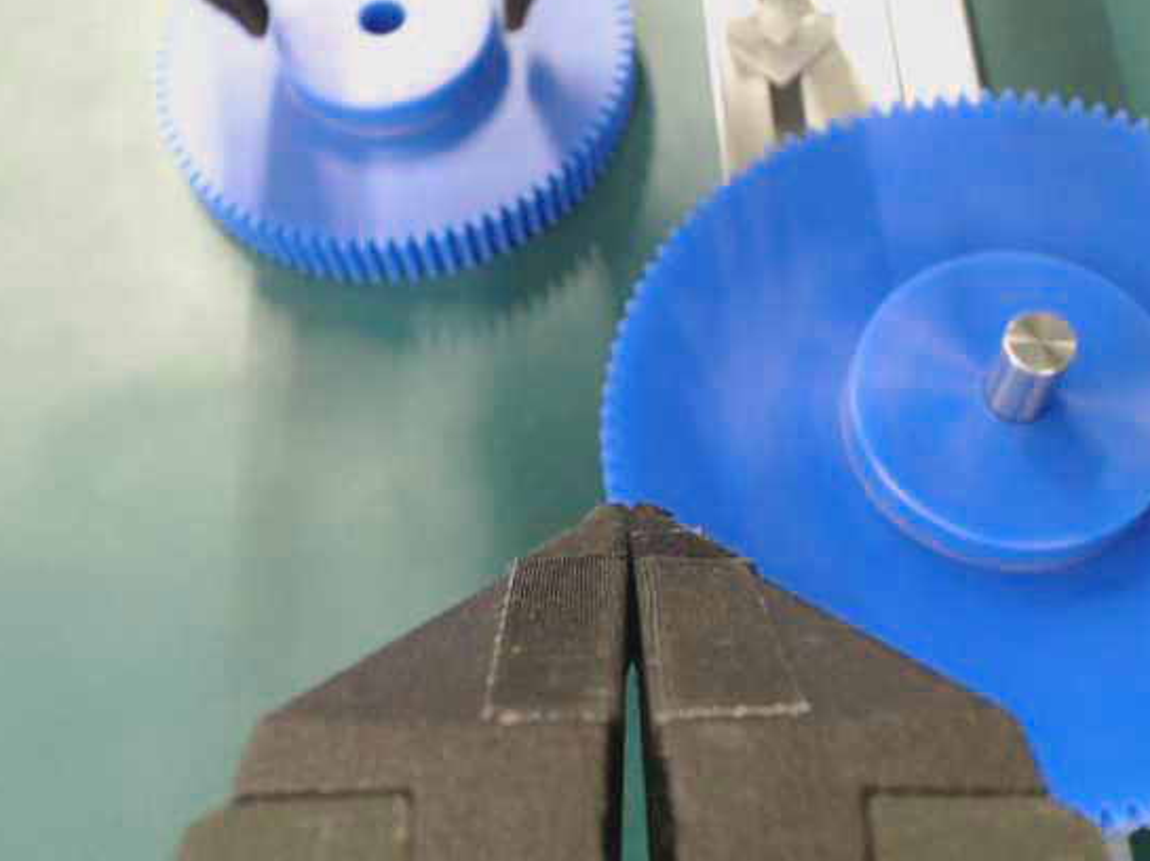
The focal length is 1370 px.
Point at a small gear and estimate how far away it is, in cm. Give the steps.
Location: (391, 140)
Opposite edges: (165, 132), (621, 132)
Size in the image = 621 - 165 = 456 px
True size ~ 11.2 cm
Distance = focal length * true size / size in the image = 1370 * 11.2 / 456 = 33.6 cm
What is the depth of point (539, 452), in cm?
31.2
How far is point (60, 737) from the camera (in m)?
0.292
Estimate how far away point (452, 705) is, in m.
0.097
